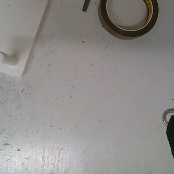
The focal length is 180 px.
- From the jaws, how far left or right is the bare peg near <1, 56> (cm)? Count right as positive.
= -9.7
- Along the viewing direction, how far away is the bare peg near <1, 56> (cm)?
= 22.0
